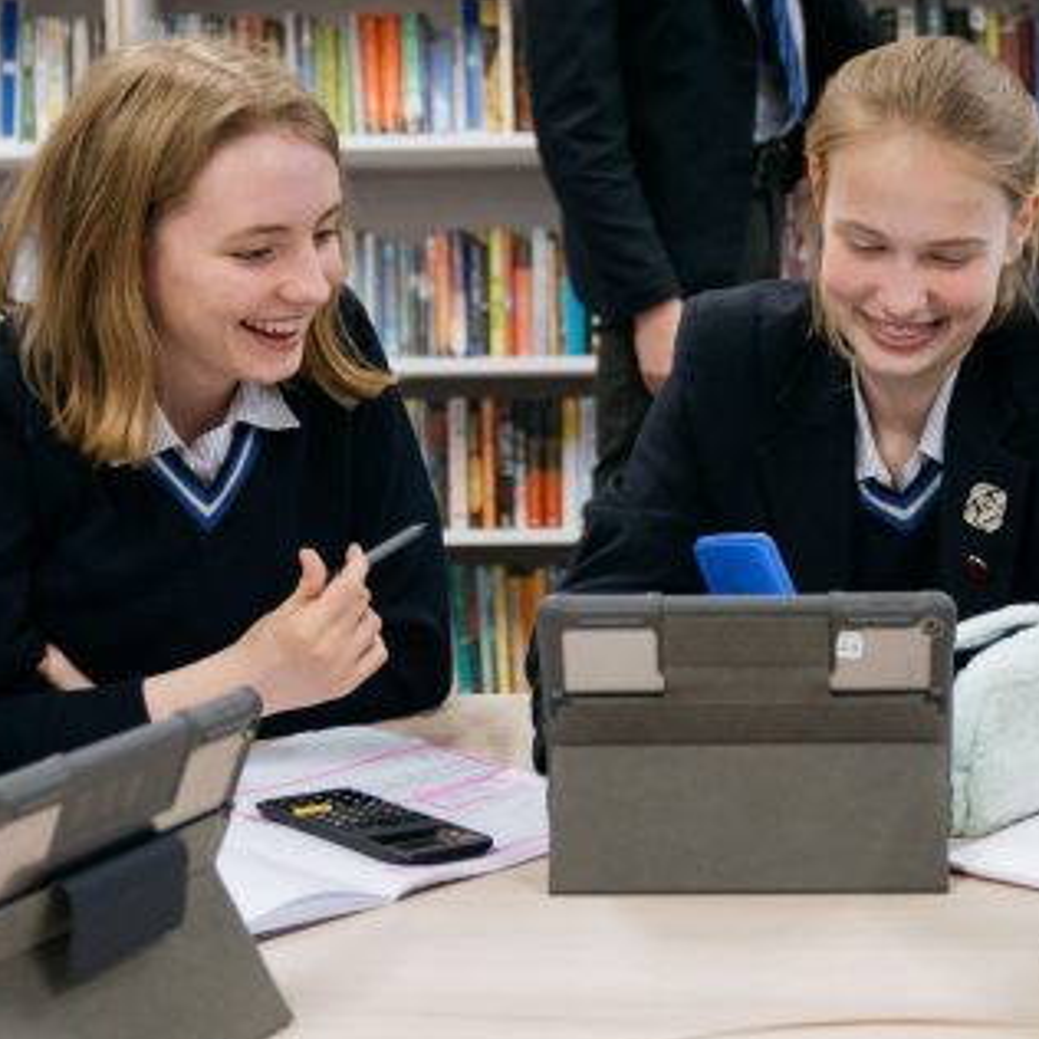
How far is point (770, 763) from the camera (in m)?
1.351
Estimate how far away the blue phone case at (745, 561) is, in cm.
151.8
